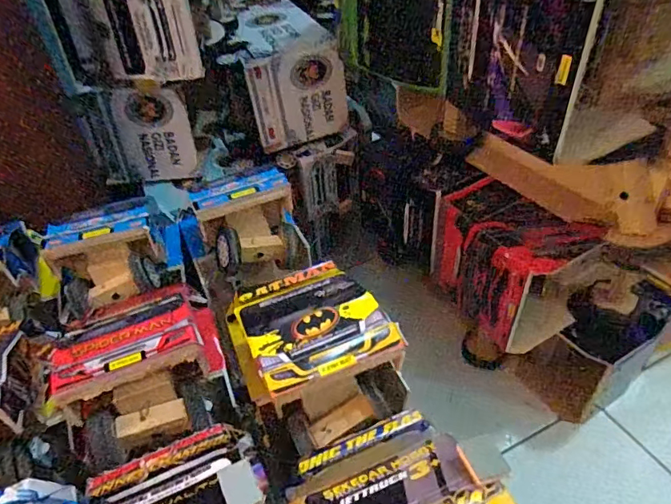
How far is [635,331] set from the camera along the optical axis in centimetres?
58.0

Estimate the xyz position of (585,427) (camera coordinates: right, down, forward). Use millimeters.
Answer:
(317, 222, 621)

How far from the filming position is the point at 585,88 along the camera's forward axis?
45.9 centimetres

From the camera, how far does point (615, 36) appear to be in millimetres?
431

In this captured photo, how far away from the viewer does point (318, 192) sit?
72.8cm

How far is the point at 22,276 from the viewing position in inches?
18.18

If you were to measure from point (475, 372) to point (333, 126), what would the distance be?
0.407 metres

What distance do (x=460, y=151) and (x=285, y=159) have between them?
0.808 ft

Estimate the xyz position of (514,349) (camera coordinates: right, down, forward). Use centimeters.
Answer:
(20.5, 11.2, 56.0)

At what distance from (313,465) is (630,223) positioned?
0.362m

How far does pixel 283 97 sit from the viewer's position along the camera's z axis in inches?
25.82

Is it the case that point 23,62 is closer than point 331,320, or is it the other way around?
point 331,320

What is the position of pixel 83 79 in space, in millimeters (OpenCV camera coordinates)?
(-303, -207, 567)

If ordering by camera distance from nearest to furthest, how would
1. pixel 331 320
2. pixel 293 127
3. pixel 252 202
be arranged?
1. pixel 331 320
2. pixel 252 202
3. pixel 293 127

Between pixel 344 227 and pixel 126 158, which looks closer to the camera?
pixel 126 158

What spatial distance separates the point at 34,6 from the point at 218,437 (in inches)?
18.18

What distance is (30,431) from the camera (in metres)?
0.385

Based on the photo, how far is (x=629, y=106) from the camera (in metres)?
0.438

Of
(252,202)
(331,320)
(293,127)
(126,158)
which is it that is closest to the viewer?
(331,320)

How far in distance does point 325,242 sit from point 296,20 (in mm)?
341

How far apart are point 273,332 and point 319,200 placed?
407 millimetres

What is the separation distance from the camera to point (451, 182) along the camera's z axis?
63.8 centimetres

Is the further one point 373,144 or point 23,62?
point 373,144
